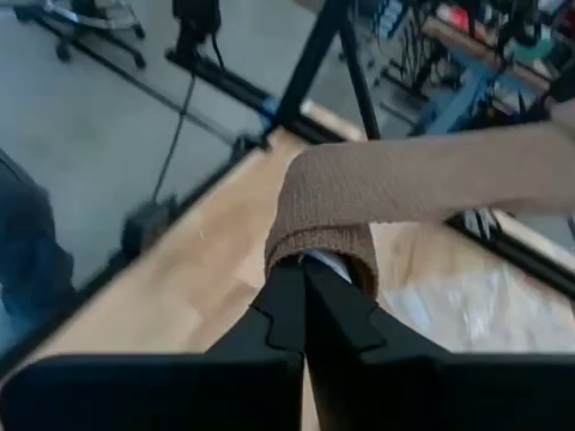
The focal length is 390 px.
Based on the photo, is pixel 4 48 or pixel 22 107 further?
pixel 4 48

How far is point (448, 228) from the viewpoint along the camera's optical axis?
75.1 centimetres

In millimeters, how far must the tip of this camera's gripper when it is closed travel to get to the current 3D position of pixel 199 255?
366

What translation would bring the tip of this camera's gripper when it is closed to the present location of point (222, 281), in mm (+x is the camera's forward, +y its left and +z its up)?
(335, 79, -59)

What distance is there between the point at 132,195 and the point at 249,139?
0.883m

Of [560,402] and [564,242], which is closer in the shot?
[560,402]

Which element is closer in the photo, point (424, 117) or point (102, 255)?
point (102, 255)

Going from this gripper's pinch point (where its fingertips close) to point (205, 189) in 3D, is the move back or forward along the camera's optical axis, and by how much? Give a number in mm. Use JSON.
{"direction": "forward", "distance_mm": 434}

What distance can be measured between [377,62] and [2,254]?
3447mm

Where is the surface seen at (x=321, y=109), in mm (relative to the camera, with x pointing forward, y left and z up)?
(875, -75, 238)

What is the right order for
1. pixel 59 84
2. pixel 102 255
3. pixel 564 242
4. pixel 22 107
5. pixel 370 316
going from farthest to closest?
pixel 564 242 > pixel 59 84 > pixel 22 107 > pixel 102 255 > pixel 370 316

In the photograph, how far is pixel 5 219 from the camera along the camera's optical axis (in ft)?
1.895

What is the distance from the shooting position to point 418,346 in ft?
0.202

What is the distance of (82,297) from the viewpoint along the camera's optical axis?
36.1cm

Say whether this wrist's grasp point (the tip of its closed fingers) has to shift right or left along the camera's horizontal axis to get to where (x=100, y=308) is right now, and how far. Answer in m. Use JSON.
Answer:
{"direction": "left", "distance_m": 0.183}

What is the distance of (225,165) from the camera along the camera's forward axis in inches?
23.91

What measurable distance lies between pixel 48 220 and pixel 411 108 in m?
3.111

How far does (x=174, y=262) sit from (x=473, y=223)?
579 millimetres

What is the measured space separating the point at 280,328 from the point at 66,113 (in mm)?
1804

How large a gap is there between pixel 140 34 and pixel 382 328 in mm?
2648

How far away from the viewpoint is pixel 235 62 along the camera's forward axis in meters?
2.539

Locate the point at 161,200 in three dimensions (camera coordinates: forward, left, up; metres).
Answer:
(0.427, 0.142, 0.017)

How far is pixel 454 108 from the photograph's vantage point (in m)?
2.124

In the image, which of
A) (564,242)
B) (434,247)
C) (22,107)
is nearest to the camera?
(434,247)

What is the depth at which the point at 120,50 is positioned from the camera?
2063 mm

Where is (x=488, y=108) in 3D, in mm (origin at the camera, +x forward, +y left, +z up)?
(2363, -1187, 636)

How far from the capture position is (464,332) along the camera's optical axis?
0.548m
